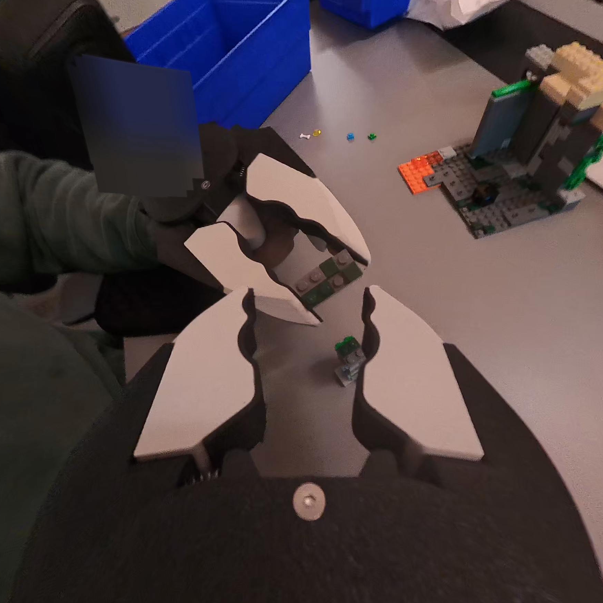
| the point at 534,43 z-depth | 15 in. |
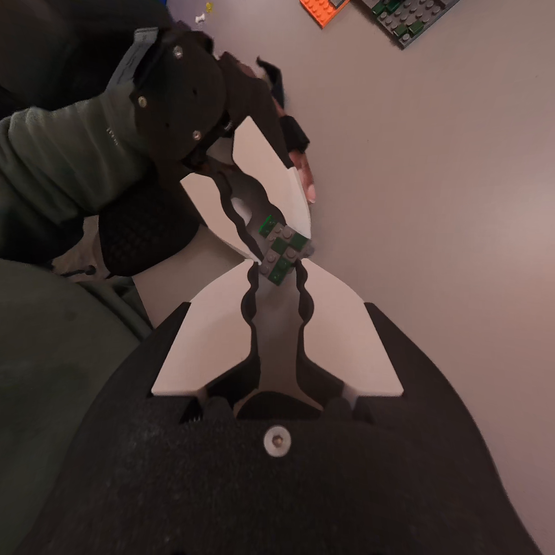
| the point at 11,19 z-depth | 3 in. |
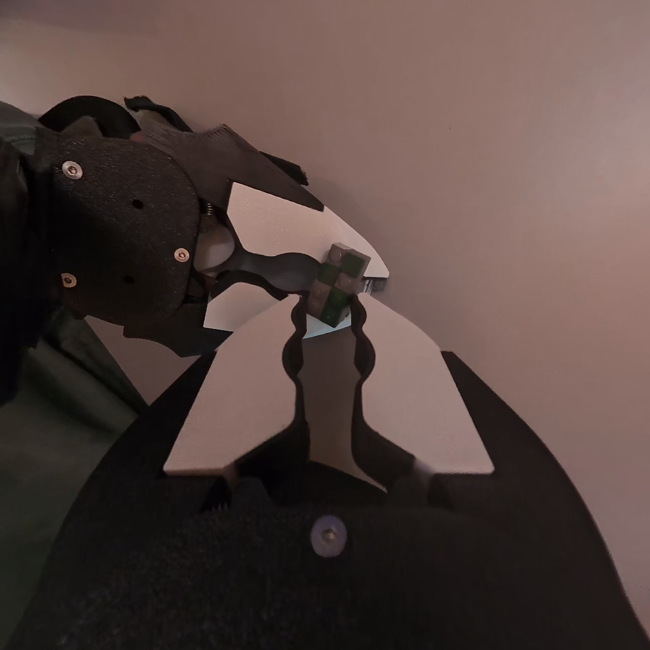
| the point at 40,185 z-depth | 4 in. |
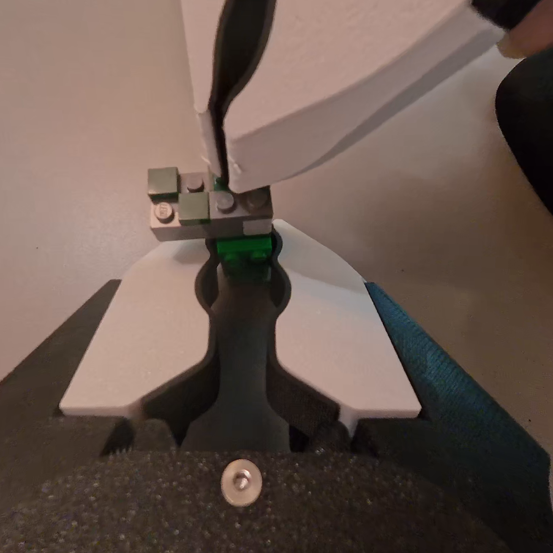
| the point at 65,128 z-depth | 7 in. |
